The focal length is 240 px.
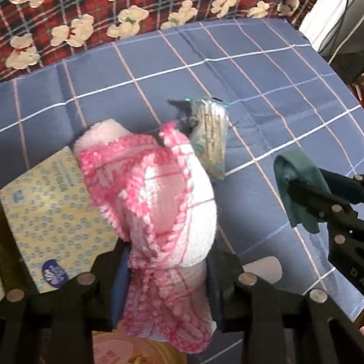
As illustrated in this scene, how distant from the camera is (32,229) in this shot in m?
0.18

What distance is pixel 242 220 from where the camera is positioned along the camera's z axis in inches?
10.73

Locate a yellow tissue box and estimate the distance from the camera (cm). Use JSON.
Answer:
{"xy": [49, 215], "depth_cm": 18.7}

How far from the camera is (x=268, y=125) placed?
331mm

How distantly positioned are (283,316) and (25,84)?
413 mm

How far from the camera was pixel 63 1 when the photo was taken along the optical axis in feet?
0.76

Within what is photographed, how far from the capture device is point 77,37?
31.1 centimetres

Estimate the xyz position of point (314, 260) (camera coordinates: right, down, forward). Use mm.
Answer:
(177, 104, 268)

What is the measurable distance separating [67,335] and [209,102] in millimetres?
288

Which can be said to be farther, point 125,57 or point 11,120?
point 125,57

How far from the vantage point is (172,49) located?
0.36 metres

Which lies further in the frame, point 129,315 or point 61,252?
point 61,252

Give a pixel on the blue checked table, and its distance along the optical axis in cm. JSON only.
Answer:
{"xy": [272, 72], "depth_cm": 38.1}

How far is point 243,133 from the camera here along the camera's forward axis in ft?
1.04

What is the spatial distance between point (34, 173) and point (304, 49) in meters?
0.57

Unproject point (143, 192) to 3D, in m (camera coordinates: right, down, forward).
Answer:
(-0.014, 0.004, 0.086)

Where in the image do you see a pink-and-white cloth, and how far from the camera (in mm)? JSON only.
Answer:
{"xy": [162, 204], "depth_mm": 87}

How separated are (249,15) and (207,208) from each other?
21.53 inches

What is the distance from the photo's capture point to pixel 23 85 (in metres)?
0.29

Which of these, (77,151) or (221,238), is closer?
(77,151)
